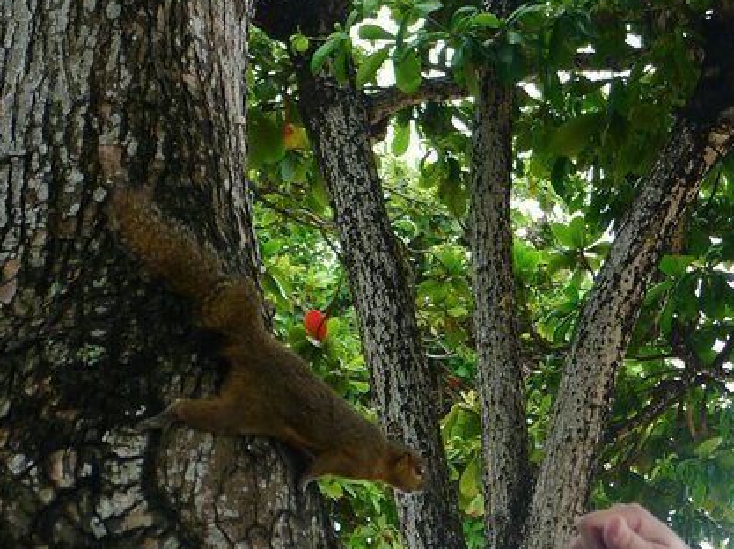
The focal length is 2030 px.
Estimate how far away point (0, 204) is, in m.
2.044
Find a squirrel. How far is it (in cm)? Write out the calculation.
Position in the image: (256, 359)
Edges: (111, 194), (396, 490)
Span in the image = √((396 − 111)² + (490 − 194)²) = 411 px
Real span ≈ 41.0 cm
Depth = focal length × real span ÷ span in the image = 2030 × 41.0 ÷ 411 = 202.5 cm
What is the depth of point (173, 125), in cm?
213.2
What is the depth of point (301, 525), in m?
1.983
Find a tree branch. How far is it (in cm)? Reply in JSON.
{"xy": [497, 206], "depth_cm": 443.5}
